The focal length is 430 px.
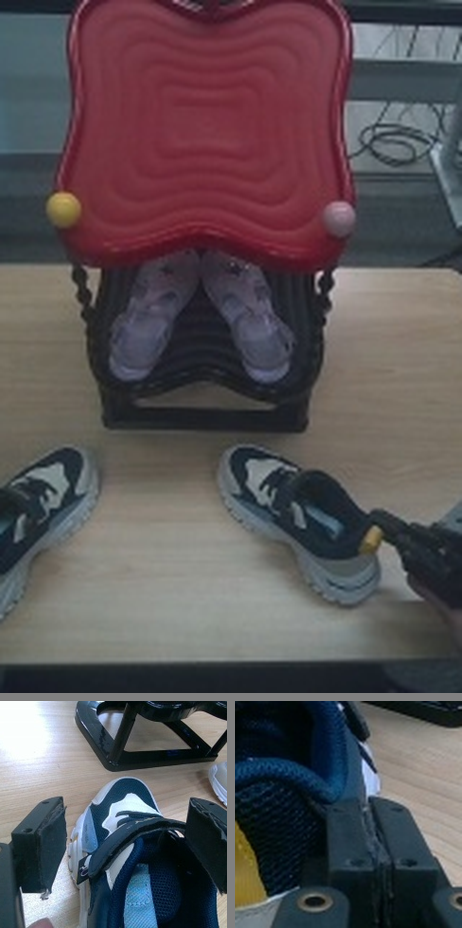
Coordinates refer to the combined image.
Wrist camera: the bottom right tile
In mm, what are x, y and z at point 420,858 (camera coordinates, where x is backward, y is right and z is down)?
(-80, 13, 8)

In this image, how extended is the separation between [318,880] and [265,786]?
0.028m

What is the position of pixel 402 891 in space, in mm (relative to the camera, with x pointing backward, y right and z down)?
(-77, 10, 14)

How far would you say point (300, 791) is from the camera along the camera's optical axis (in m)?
0.088

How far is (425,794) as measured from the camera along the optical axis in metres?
0.227

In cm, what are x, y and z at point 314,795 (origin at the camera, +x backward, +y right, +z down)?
(-9.2, -0.7, -0.4)

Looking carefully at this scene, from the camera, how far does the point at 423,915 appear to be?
0.246 feet

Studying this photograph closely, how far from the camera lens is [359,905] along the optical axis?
0.076 metres

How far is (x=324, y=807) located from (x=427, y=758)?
0.541ft

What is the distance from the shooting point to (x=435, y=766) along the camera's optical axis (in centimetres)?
24.3

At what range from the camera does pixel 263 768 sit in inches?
3.95

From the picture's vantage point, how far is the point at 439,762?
0.805 ft

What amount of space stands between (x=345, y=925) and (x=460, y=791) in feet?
0.570

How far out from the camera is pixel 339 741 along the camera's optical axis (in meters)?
0.127

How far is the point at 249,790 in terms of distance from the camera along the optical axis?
0.099 m
